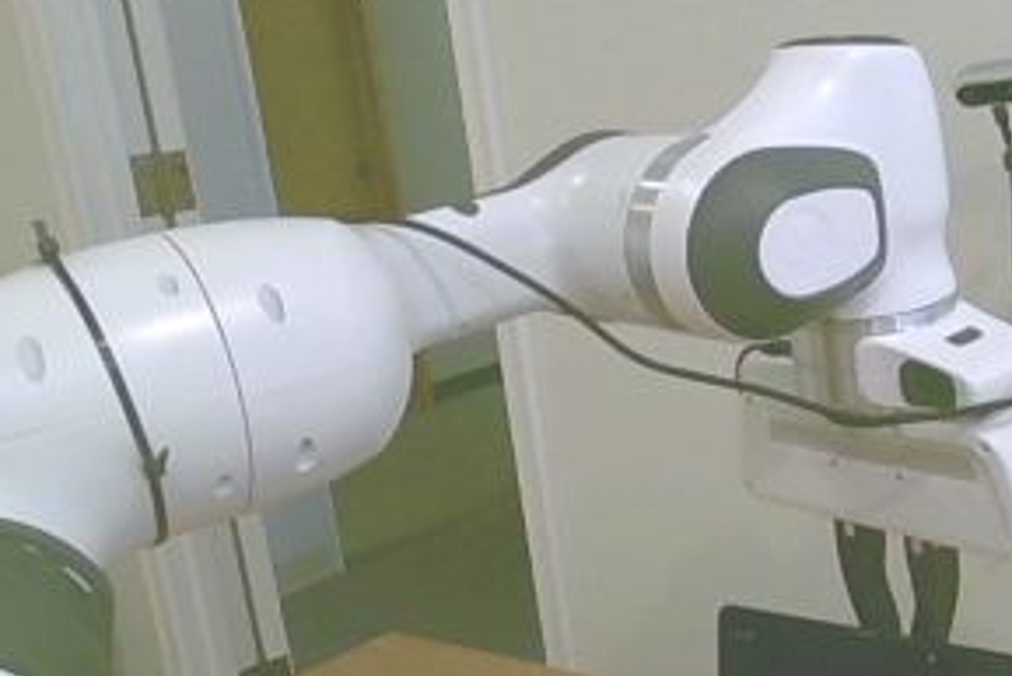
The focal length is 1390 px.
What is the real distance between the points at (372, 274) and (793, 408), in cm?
31.3
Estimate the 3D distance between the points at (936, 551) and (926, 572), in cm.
1.7
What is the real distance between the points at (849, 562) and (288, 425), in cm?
39.1
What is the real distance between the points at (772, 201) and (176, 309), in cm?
25.6
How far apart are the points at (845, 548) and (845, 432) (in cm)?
7.5
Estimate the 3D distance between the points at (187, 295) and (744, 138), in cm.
26.1
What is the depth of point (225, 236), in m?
0.49
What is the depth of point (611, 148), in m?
0.67
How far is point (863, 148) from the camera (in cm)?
62.9
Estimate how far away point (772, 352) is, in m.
0.78
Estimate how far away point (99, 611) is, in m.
0.44
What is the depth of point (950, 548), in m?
0.72
